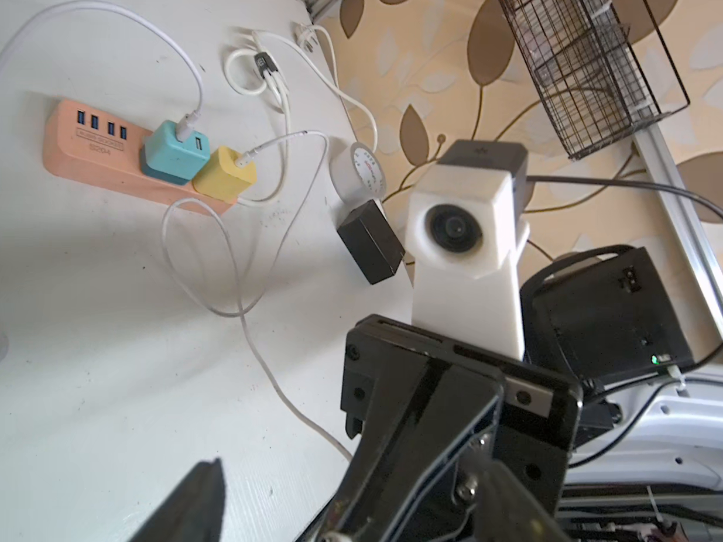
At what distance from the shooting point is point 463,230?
0.517ft

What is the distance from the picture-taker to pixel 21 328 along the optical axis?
0.834 ft

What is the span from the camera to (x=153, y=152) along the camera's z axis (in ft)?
1.015

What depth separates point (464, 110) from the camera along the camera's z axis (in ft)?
2.334

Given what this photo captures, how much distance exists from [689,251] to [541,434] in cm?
55.2

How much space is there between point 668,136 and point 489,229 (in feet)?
1.963

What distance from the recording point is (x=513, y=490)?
0.083 meters

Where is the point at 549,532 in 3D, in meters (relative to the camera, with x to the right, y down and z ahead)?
(0.034, 0.044, 0.073)

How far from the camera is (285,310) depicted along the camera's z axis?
450 mm

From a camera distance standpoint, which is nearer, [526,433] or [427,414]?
[427,414]

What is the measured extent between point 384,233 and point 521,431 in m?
0.441

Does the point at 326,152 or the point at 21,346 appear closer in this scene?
the point at 21,346

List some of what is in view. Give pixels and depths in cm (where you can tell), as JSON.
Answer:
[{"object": "peach strip", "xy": [94, 154], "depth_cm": 29.7}, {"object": "teal charger", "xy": [173, 154], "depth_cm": 31.0}, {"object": "thin white cable", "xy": [233, 299]}, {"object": "yellow charger", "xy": [223, 180], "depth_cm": 35.3}]

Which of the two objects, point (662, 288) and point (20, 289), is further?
point (20, 289)

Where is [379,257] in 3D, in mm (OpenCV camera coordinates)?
(25, -19, 580)

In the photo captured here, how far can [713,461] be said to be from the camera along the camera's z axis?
0.315 m

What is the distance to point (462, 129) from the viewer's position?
0.719m

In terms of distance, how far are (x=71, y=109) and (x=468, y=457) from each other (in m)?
0.351
